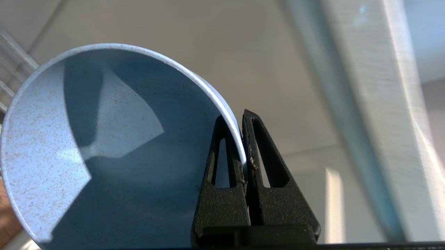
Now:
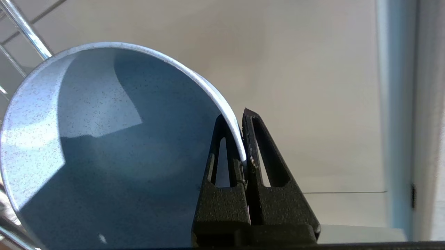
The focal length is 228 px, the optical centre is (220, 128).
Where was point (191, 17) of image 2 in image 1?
[132, 17]
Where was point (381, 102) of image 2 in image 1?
[296, 58]
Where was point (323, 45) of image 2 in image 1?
[231, 18]
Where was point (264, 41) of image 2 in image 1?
[188, 25]
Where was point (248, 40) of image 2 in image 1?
[176, 26]
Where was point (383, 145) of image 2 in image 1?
[316, 98]
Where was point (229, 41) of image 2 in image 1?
[165, 30]
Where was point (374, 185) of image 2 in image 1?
[327, 141]
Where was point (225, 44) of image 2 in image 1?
[162, 33]
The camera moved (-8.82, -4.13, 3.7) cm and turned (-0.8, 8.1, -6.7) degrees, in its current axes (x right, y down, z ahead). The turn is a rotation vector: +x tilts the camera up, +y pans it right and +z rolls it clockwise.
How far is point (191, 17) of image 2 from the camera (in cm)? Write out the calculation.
Same point in image 1: (132, 17)
Lens distortion: small
Without the rotation = (132, 17) rotated by (0.8, -8.1, 6.7) degrees = (107, -6)
Shift in x = 107 - 191 = -84 px
Pixels from centre = 107 - 220 = -113 px
Depth = (focal length · move right - pixels from centre · move ahead) / shift = (228 · (-8.82) - (-113) · 3.7) / (-84) = (-2010.96 - (-418.1)) / (-84) = -1592.86 / (-84) = 19.0 cm
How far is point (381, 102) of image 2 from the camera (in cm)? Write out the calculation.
Same point in image 1: (296, 58)
Lens distortion: small
Without the rotation = (296, 58) rotated by (0.8, -8.1, 6.7) degrees = (269, 64)
Shift in x = 269 - 381 = -112 px
Pixels from centre = 269 - 220 = 49 px
Depth = (focal length · move right - pixels from centre · move ahead) / shift = (228 · (-8.82) - 49 · 3.7) / (-112) = (-2010.96 - 181.3) / (-112) = -2192.26 / (-112) = 19.6 cm
